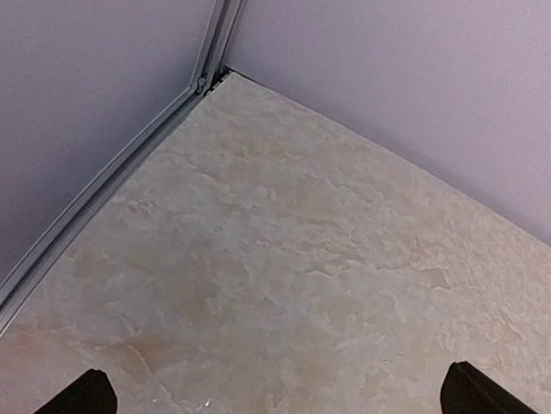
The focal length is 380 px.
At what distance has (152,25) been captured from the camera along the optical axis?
0.34 meters

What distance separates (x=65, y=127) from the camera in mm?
280

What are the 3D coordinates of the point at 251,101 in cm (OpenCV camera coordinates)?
(-3.2, -13.8, 50.6)

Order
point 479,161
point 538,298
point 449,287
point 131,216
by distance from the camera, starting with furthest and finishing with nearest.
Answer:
point 479,161 → point 538,298 → point 449,287 → point 131,216

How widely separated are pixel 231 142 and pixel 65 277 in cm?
23.8

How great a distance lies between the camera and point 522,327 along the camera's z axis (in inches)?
15.99

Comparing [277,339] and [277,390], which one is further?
[277,339]

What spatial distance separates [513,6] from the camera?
0.38m

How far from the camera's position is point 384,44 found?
47.1 centimetres

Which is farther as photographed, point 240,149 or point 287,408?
point 240,149

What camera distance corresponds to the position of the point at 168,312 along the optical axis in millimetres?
286

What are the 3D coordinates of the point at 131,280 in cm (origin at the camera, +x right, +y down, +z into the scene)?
(-11.3, 5.8, 29.1)

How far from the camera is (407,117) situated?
0.53m

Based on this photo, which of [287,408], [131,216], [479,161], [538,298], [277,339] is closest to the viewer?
[287,408]

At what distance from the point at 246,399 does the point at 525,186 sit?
513 mm

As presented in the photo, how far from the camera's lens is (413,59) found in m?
0.47

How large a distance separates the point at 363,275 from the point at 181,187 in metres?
0.20

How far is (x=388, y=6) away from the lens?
1.430 ft

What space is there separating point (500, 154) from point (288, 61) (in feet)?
1.11

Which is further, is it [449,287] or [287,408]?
[449,287]

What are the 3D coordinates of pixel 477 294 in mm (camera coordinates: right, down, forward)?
(238, 104, 416)

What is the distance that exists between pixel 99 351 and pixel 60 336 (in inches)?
1.21

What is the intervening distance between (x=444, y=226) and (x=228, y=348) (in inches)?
12.94
